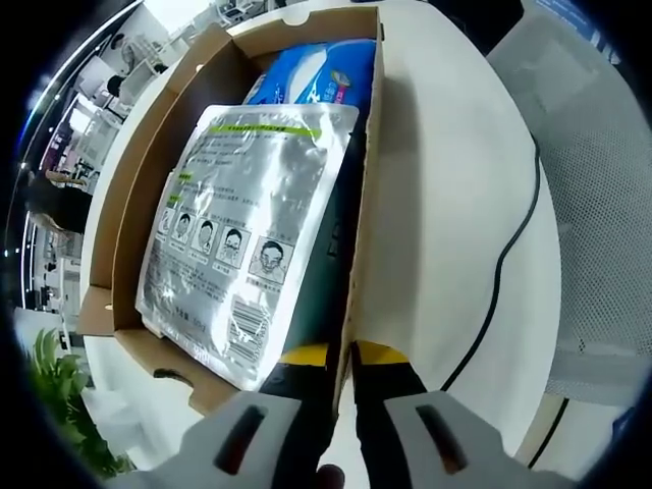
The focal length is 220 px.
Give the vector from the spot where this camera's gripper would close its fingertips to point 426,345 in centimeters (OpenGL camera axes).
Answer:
(6.1, -1.5, -0.1)

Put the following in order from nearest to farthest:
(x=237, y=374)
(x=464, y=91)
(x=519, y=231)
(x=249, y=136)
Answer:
(x=237, y=374), (x=249, y=136), (x=519, y=231), (x=464, y=91)

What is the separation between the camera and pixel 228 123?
0.108 m

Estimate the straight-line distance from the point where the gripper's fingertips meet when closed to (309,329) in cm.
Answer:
3.7

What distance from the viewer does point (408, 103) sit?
6.35 inches

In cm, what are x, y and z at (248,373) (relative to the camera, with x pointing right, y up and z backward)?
(-4.2, -5.9, -8.2)

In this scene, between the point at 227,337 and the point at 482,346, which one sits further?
the point at 482,346

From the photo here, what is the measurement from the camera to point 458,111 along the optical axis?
15.1 cm

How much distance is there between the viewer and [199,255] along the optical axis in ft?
0.312

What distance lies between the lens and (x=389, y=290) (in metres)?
0.137

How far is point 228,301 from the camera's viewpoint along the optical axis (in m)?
0.088

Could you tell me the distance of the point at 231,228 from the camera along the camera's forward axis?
9.4cm

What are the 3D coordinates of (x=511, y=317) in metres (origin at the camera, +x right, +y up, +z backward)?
(0.128, -0.051, -0.115)

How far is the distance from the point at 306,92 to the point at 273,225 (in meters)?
0.088

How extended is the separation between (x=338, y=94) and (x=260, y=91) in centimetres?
7.5

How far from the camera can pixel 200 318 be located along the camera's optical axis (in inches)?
3.51

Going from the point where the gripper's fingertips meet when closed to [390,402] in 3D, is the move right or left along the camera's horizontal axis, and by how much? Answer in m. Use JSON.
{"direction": "right", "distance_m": 0.020}

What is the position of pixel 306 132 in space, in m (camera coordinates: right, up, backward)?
(-0.017, 0.059, -0.098)

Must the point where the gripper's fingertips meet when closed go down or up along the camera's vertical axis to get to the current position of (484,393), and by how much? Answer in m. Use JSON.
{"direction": "down", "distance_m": 0.060}

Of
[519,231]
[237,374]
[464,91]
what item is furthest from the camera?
[464,91]

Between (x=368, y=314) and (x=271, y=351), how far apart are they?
0.238 feet

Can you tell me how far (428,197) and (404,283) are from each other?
2.53 inches

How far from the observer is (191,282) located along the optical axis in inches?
3.68

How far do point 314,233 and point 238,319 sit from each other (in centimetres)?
5.2

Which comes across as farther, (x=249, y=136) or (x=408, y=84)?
(x=408, y=84)

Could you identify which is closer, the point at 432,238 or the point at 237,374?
the point at 237,374

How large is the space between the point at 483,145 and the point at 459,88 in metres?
0.084
